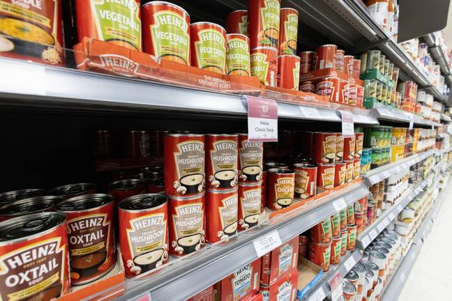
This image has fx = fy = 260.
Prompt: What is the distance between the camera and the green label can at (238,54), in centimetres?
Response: 64.7

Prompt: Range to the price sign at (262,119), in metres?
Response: 0.610

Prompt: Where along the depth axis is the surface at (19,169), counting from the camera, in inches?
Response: 30.6

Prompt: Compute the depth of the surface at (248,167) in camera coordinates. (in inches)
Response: 27.7

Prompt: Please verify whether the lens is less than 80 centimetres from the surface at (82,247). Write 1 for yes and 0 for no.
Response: 1

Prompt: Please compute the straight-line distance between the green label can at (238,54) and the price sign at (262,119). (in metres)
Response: 0.181

